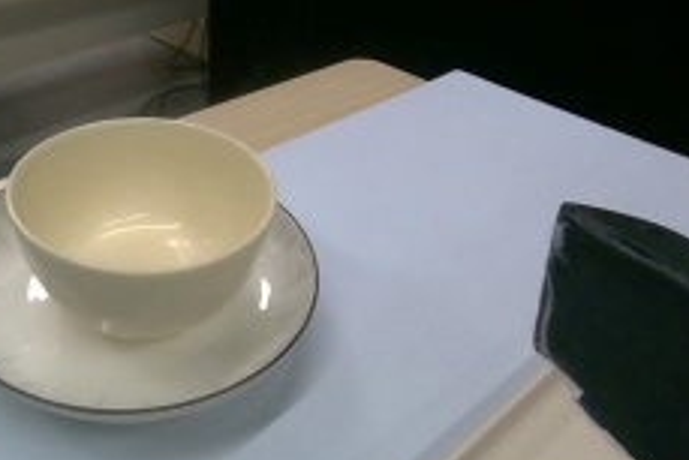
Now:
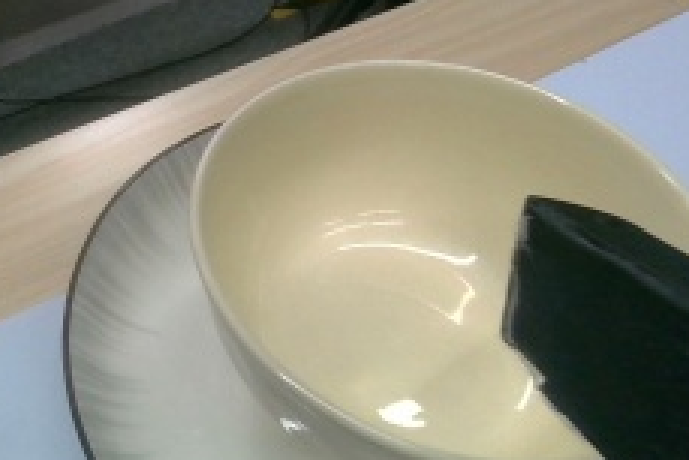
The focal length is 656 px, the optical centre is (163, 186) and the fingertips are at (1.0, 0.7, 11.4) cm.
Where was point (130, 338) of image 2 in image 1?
out of view
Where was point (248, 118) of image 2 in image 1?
[47, 148]
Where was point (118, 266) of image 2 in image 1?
out of view
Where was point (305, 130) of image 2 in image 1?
[84, 158]
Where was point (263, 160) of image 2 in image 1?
[58, 174]
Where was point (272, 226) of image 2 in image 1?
[68, 219]
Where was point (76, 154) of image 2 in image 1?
out of view
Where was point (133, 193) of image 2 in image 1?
out of view
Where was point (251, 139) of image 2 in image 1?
[49, 161]
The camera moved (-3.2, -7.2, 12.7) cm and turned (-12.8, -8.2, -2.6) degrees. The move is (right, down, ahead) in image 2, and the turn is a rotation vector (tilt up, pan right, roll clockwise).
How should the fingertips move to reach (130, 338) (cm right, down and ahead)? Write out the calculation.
Match in image 1: out of view, so can't triangulate
Estimated depth ≈ 20.2 cm
Right of the camera = (x − centre x) × depth / focal length = (130 − 163) × 20.2 / 656 = -1.0 cm
Down from the camera = (y − centre y) × depth / focal length = (338 − 186) × 20.2 / 656 = 4.7 cm
From the fingertips = (right, down, depth) − fingertips = (-1.0, 4.7, 20.2) − (1.0, 0.7, 11.4) = (-2.0, 4.0, 8.8) cm
Between the fingers? no
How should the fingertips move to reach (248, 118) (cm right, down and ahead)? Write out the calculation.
Match in image 1: (47, 148)
Lens distortion: small
Without the rotation = (47, 148) rotated by (12.8, 8.2, 2.6) degrees = (145, -5)
Disparity in y = -5 − 118 = -123 px
Pixels from centre = -5 − 186 = -191 px
Depth = (focal length × move down − pixels from centre × move ahead) / disparity = (656 × (-7.2) − (-191) × 12.7) / (-123) = (-4723.2 − (-2425.7)) / (-123) = -2297.5 / (-123) = 18.7 cm
Right of the camera = (x − centre x) × depth / focal length = (248 − 163) × 18.7 / 656 = 2.4 cm
Down from the camera = (y − centre y) × depth / focal length = (118 − 186) × 18.7 / 656 = -1.9 cm
From the fingertips = (right, down, depth) − fingertips = (2.4, -1.9, 18.7) − (1.0, 0.7, 11.4) = (1.4, -2.6, 7.3) cm
Between the fingers? no
